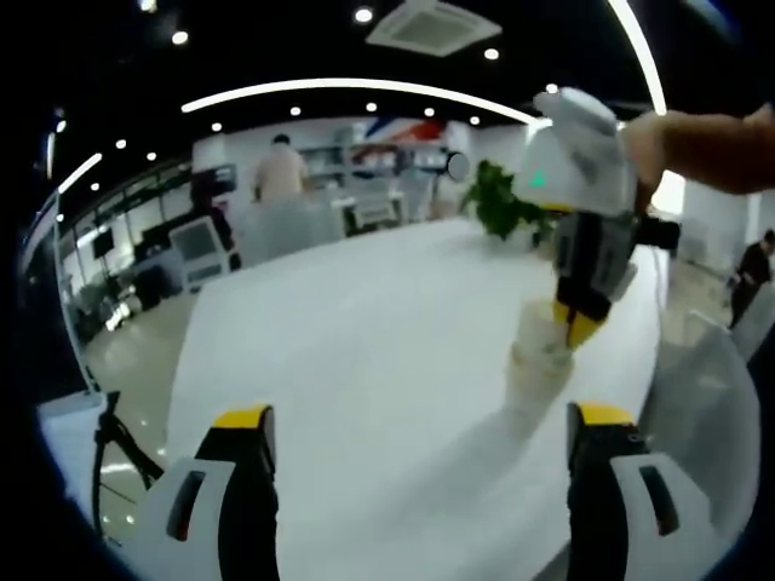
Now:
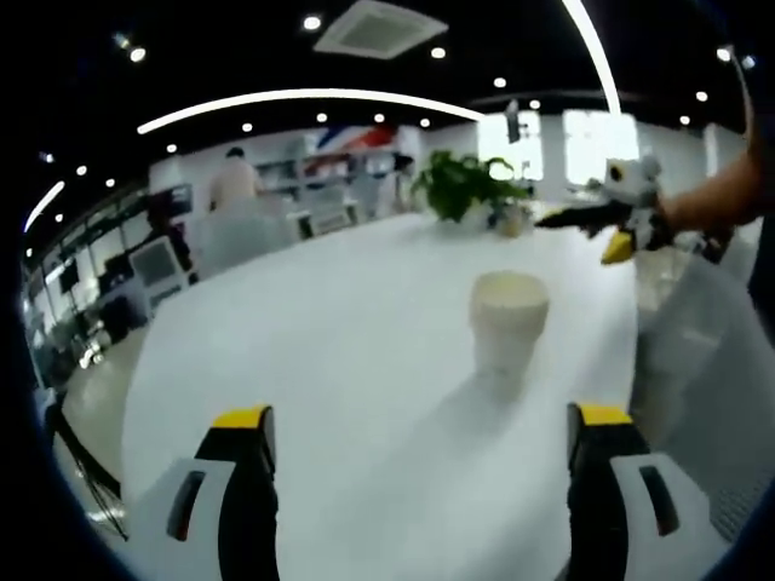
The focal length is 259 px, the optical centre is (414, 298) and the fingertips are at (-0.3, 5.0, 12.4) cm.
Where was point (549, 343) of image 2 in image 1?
[572, 377]
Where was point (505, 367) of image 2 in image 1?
[531, 408]
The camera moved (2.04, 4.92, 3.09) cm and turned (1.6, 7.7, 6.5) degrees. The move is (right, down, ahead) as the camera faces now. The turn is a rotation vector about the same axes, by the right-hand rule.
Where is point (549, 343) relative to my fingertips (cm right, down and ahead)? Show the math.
In image 1: (572, 377)
Lens distortion: too large to triangulate
Depth by eye ≈ 30.9 cm
Right of the camera ≈ 18.1 cm
Down from the camera ≈ 6.0 cm
From the fingertips = (right, down, depth) - fingertips = (18.1, 6.0, 30.9) - (-0.3, 5.0, 12.4) = (18.4, 1.0, 18.5) cm
If I closed now, would that point be between the fingertips? no
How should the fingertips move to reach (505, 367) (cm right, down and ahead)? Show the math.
In image 1: (531, 408)
Lens distortion: too large to triangulate
Depth by eye ≈ 22.0 cm
Right of the camera ≈ 8.3 cm
Down from the camera ≈ 6.3 cm
From the fingertips = (right, down, depth) - fingertips = (8.3, 6.3, 22.0) - (-0.3, 5.0, 12.4) = (8.6, 1.3, 9.6) cm
If I closed now, would that point be between the fingertips? no
